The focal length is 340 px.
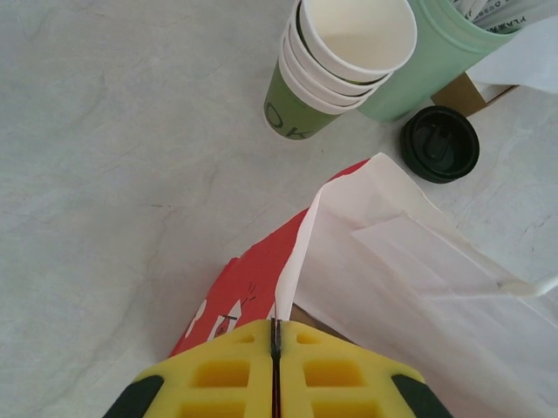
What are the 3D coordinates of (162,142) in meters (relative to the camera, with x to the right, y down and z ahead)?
(-0.109, -0.066, 0.335)

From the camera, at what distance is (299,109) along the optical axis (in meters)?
0.293

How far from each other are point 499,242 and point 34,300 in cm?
50.7

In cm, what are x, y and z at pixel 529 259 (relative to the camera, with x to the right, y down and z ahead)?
(33.1, 6.5, 43.9)

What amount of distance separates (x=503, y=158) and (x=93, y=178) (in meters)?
0.502

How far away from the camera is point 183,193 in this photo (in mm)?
331

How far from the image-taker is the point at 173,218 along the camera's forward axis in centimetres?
32.4

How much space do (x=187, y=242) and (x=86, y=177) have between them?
10.8 centimetres

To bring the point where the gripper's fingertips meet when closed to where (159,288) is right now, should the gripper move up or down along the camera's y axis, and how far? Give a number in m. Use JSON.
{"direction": "down", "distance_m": 0.036}

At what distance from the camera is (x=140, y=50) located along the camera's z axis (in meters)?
0.346

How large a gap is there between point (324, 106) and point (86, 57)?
0.240 metres

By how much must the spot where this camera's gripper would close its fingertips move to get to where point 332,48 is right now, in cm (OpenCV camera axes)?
(4.1, -15.1, 15.1)

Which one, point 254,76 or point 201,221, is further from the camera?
point 254,76

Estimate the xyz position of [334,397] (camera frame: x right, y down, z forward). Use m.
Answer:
(0.010, 0.032, 0.058)

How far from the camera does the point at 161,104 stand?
34.2 cm

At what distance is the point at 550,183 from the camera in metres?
0.478

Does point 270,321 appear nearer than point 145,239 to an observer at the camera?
Yes

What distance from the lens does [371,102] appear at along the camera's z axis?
1.273ft

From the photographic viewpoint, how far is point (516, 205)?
451mm

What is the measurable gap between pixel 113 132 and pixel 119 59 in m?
0.078

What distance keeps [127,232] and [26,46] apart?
19.9 centimetres

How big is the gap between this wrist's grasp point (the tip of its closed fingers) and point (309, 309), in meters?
0.190

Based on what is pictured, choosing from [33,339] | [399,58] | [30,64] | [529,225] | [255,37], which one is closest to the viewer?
[399,58]

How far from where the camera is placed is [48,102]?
1.023 ft

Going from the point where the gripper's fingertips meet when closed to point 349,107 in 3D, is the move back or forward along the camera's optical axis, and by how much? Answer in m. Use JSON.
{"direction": "forward", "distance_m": 0.182}

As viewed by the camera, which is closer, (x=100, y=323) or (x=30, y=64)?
(x=100, y=323)

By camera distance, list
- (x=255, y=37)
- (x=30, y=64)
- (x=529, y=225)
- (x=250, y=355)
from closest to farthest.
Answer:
(x=250, y=355), (x=30, y=64), (x=255, y=37), (x=529, y=225)
